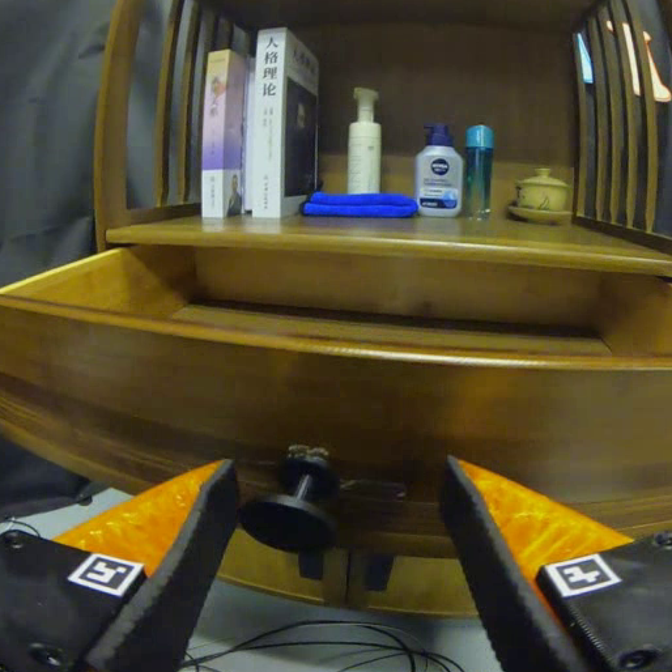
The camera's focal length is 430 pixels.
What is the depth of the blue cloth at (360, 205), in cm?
51.5
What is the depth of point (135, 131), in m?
0.83
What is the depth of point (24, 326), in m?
0.18
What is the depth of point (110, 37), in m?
0.31
